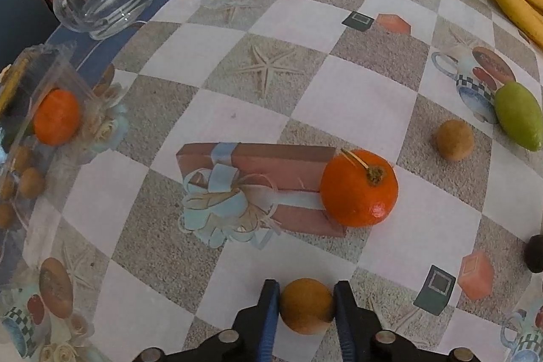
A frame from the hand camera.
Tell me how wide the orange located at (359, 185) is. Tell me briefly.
I'd put it at 0.036m.
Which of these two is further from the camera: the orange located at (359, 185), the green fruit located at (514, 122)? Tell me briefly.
Farther: the green fruit
